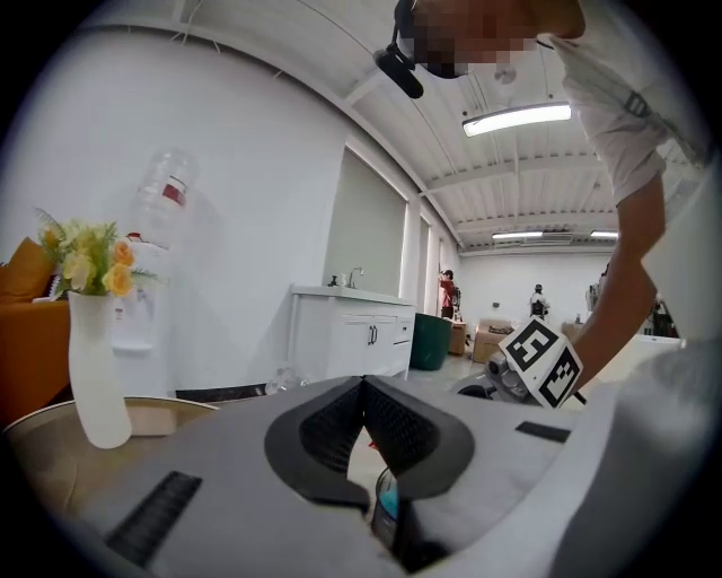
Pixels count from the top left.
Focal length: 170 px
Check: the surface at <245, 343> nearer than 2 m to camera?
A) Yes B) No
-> A
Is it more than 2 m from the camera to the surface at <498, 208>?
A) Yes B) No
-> A
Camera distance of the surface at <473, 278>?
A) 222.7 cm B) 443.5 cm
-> B
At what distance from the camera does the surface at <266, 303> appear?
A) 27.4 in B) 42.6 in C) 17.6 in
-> B
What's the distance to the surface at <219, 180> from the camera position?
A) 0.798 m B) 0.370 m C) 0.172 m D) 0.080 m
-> A
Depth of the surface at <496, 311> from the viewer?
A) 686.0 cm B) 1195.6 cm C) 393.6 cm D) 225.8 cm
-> C
